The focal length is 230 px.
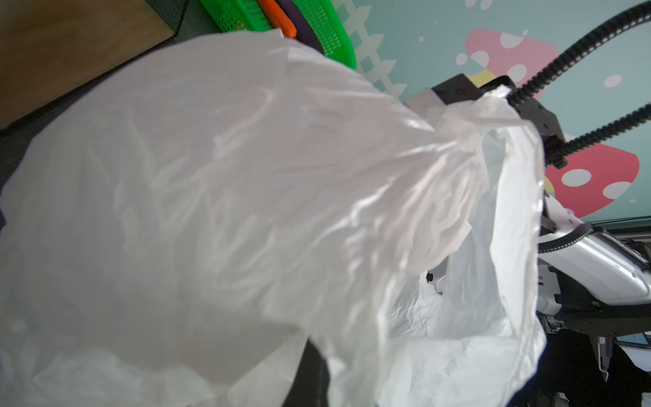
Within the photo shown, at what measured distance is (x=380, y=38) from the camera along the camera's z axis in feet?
1.78

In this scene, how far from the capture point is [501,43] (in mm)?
451

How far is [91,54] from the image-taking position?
0.27 metres

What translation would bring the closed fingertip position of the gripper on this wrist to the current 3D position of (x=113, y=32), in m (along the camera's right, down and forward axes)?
(-0.274, -0.245, 0.193)

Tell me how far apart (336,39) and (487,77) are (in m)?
0.34

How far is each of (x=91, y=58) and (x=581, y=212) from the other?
3.203 feet

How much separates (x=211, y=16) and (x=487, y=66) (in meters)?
0.55

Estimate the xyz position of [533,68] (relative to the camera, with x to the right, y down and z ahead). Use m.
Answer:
(0.403, -0.238, 0.450)

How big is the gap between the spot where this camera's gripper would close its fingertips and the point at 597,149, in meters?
0.70

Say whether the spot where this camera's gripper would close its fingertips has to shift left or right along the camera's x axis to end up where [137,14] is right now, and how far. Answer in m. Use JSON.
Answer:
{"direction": "left", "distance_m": 0.262}

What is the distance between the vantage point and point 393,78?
58.3cm

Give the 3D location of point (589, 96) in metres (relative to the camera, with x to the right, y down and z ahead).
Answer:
(0.501, -0.181, 0.437)

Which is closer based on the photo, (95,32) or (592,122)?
(95,32)

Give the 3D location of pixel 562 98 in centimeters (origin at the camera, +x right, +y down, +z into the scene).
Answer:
(46.9, -18.4, 45.7)

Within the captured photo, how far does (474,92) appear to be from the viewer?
0.385 ft

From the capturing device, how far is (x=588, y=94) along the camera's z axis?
43.7cm

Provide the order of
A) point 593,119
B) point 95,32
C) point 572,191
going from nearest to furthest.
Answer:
point 95,32, point 593,119, point 572,191

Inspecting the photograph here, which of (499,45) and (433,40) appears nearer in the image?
(499,45)

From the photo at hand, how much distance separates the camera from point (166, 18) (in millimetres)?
331

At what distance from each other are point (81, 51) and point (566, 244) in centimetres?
59.7

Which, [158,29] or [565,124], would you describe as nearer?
[158,29]

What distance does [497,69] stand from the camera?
1.562 feet

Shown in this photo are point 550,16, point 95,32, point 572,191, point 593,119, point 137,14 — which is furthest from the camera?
point 572,191

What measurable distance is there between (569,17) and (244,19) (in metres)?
0.55

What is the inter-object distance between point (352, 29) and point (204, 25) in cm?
34.1

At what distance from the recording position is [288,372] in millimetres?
94
